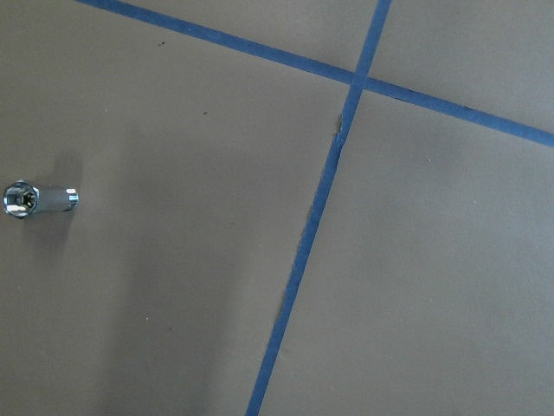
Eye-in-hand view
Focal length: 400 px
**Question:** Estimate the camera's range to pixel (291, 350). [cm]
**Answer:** The z-distance from the camera to pixel (291, 350) is 32.9 centimeters.

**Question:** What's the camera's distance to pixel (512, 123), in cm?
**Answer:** In this image, the depth of pixel (512, 123) is roughly 31.7 centimeters.

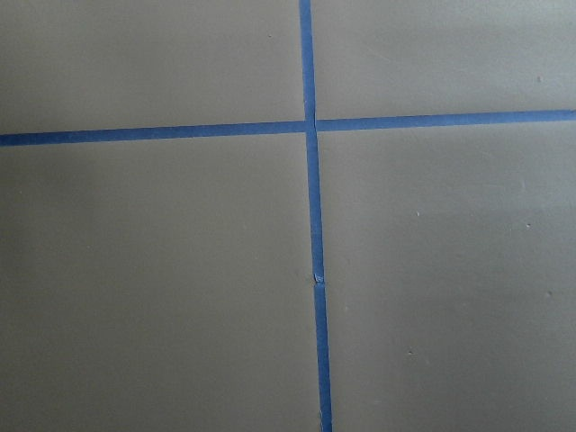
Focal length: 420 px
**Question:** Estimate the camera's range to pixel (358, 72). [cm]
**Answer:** The z-distance from the camera to pixel (358, 72) is 36.5 centimeters.

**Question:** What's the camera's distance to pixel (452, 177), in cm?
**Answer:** In this image, the depth of pixel (452, 177) is roughly 37.0 centimeters.

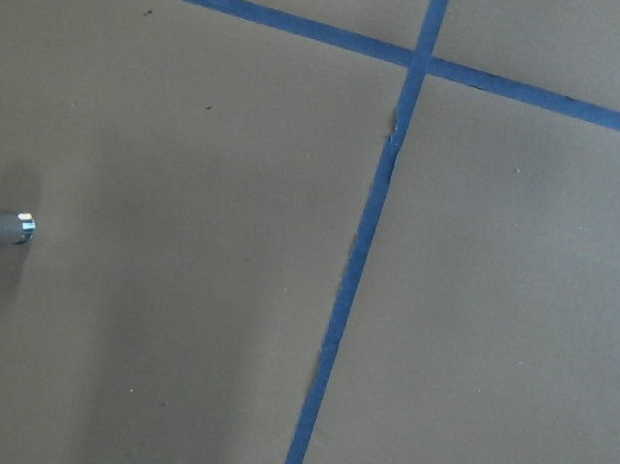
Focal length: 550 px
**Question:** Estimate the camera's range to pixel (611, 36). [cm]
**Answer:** The z-distance from the camera to pixel (611, 36) is 31.6 centimeters.

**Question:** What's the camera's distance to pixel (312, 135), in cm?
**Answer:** In this image, the depth of pixel (312, 135) is roughly 32.2 centimeters.

